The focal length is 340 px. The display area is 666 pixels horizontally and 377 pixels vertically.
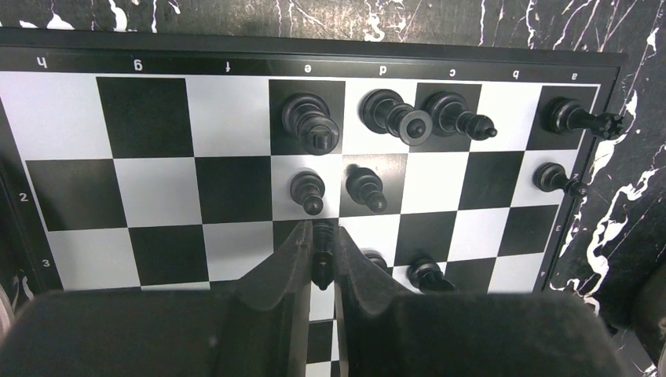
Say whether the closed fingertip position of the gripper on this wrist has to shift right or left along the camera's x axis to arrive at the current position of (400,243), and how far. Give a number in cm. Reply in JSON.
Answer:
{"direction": "right", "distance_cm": 4.1}

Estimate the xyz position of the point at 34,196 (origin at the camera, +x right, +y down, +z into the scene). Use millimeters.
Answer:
(-119, 2, 137)

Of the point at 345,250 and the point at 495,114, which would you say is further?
the point at 495,114

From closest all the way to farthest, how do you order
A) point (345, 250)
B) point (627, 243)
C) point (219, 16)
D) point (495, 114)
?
point (345, 250) < point (219, 16) < point (495, 114) < point (627, 243)

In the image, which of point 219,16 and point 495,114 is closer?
point 219,16

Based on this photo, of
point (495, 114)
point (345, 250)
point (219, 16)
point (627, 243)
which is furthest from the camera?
point (627, 243)

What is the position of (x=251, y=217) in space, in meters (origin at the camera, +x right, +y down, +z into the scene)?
(-0.034, 0.011, 0.157)

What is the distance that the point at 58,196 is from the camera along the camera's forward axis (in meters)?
0.138

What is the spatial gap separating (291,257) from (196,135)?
0.230 ft

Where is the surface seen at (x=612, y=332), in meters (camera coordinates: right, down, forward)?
(0.225, 0.110, 0.264)

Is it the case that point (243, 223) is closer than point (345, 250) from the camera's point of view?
No

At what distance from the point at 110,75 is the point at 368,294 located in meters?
0.122

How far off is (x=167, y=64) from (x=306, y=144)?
0.064 meters

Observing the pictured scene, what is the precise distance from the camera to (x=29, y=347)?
3.0 centimetres

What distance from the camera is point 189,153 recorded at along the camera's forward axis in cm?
14.1

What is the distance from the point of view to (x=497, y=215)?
0.601 ft

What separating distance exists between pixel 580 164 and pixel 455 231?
0.076m

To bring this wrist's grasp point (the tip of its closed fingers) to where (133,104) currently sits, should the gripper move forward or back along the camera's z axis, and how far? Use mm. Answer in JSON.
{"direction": "back", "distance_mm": 20}

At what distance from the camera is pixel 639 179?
21.4 cm

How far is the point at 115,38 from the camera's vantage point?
0.400 ft

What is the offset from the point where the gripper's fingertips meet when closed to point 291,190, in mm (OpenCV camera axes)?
(-13, -18, 1)

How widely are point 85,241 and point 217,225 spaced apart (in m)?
0.057

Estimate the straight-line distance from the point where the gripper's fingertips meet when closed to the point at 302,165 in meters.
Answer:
0.031

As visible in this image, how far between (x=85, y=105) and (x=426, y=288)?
173 millimetres

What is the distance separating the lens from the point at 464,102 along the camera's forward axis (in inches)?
5.78

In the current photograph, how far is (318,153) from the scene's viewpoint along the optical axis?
0.110 meters

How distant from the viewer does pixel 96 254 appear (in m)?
0.151
